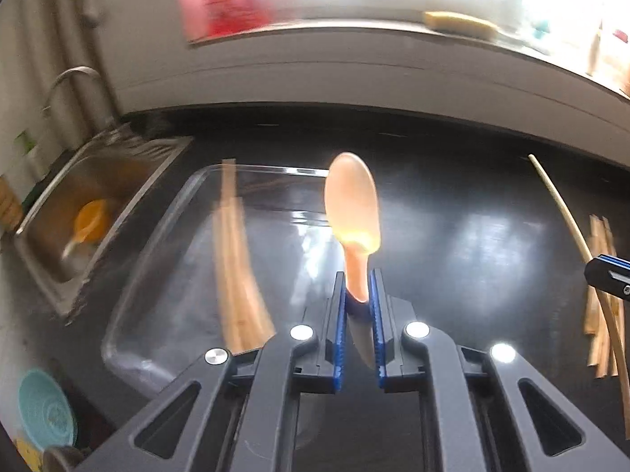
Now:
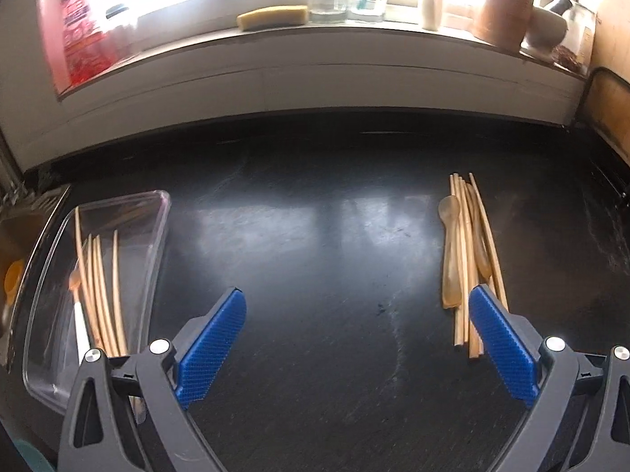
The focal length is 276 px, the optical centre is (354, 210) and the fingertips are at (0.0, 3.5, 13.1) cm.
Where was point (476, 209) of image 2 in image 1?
[611, 253]
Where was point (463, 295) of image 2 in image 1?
[601, 326]
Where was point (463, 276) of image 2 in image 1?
[600, 309]
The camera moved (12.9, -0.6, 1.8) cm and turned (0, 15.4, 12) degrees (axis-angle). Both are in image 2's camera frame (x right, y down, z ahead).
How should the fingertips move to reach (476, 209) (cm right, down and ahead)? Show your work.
Match in image 1: (611, 253)
Lens distortion: too large to triangulate
Estimated depth ≈ 32.5 cm
Right of the camera ≈ 15.5 cm
Down from the camera ≈ -0.1 cm
Offset = (right, down, depth) − fingertips = (15.5, -0.1, 32.5) − (0.0, 3.5, 13.1) = (15.5, -3.6, 19.4) cm
Would the fingertips close on that exact spot? no
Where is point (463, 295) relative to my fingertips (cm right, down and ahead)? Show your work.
Match in image 1: (601, 326)
Lens distortion: too large to triangulate
Estimated depth ≈ 24.6 cm
Right of the camera ≈ 10.8 cm
Down from the camera ≈ 8.4 cm
Offset = (right, down, depth) − fingertips = (10.8, 8.4, 24.6) − (0.0, 3.5, 13.1) = (10.8, 4.9, 11.5) cm
Would the fingertips close on that exact spot? no
